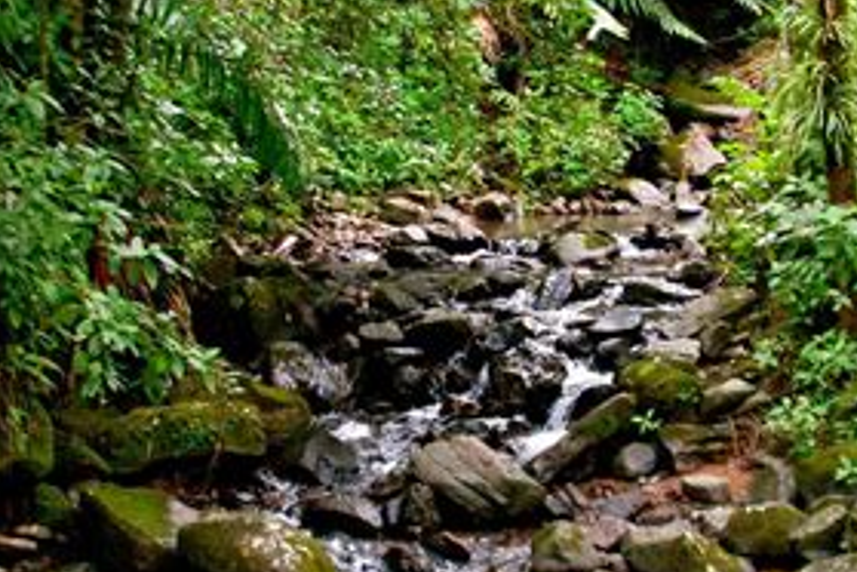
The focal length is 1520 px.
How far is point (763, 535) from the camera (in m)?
6.89
